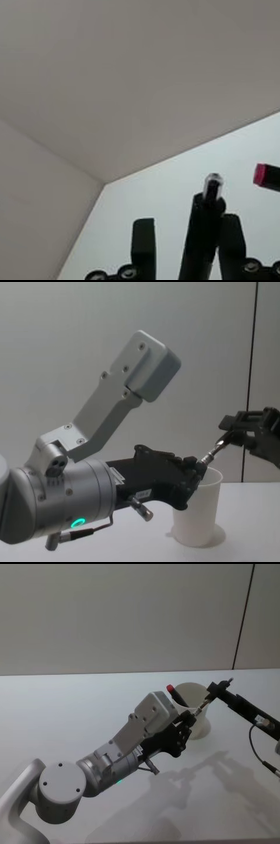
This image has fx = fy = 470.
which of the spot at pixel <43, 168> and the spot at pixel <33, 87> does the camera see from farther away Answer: the spot at pixel <43, 168>
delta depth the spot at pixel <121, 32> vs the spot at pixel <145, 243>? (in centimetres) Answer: 42.9 cm
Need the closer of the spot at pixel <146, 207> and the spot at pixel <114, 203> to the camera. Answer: the spot at pixel <146, 207>
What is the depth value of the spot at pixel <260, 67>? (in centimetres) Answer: 55.2 cm
